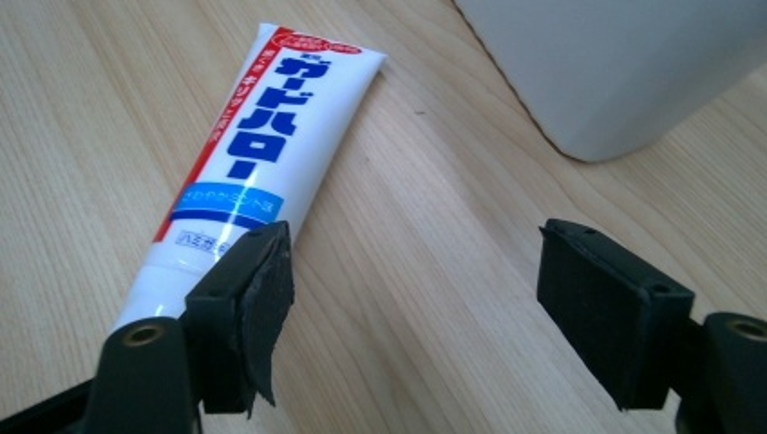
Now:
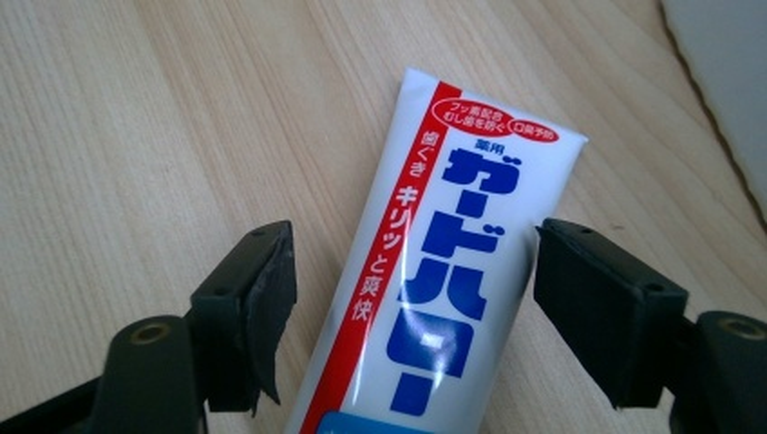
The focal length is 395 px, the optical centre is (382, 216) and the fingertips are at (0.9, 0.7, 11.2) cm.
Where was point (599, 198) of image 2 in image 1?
[406, 96]
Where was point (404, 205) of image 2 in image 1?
[247, 84]
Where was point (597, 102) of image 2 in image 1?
[403, 40]
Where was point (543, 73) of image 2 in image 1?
[364, 26]
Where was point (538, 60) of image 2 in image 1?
[360, 19]
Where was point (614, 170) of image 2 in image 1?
[416, 79]
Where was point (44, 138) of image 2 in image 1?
out of view
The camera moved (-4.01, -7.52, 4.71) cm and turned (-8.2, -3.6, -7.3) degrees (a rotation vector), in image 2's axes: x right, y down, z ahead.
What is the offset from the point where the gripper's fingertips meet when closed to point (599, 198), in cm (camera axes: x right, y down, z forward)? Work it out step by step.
Same point in image 1: (406, 96)
Lens distortion: small
Corrected for the turn = (406, 96) rotated by (8.2, 3.6, 7.3) degrees = (453, 36)
Disparity in y = 36 − 198 = -162 px
Pixels from centre = 36 − 216 = -180 px
Depth = (focal length × move down − pixels from centre × move ahead) ÷ disparity = (395 × (-7.52) − (-180) × 4.71) ÷ (-162) = (-2970.4 − (-847.8)) ÷ (-162) = -2122.6 ÷ (-162) = 13.1 cm
Right of the camera = (x − centre x) × depth ÷ focal length = (599 − 382) × 13.1 ÷ 395 = 7.2 cm
Down from the camera = (y − centre y) × depth ÷ focal length = (198 − 216) × 13.1 ÷ 395 = -0.6 cm
From the fingertips = (right, down, depth) − fingertips = (7.2, -0.6, 13.1) − (0.9, 0.7, 11.2) = (6.3, -1.3, 1.9) cm
Between the fingers? no
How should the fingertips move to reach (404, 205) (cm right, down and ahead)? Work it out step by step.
Same point in image 1: (247, 84)
Lens distortion: small
Corrected for the turn = (247, 84) rotated by (8.2, 3.6, 7.3) degrees = (289, 5)
Disparity in y = 5 − 205 = -200 px
Pixels from centre = 5 − 216 = -211 px
Depth = (focal length × move down − pixels from centre × move ahead) ÷ disparity = (395 × (-7.52) − (-211) × 4.71) ÷ (-200) = (-2970.4 − (-993.81)) ÷ (-200) = -1976.59 ÷ (-200) = 9.9 cm
Right of the camera = (x − centre x) × depth ÷ focal length = (404 − 382) × 9.9 ÷ 395 = 0.6 cm
Down from the camera = (y − centre y) × depth ÷ focal length = (205 − 216) × 9.9 ÷ 395 = -0.3 cm
From the fingertips = (right, down, depth) − fingertips = (0.6, -0.3, 9.9) − (0.9, 0.7, 11.2) = (-0.3, -1.0, -1.3) cm
Between the fingers? maybe
